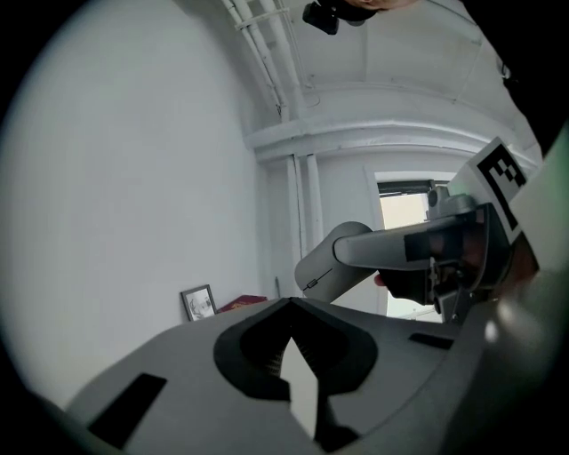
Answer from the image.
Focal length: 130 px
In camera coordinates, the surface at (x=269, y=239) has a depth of 132.2 cm.
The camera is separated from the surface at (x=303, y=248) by 108.3 cm.
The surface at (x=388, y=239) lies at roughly 8.3 cm from the camera.
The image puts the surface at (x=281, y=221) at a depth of 134.2 cm.
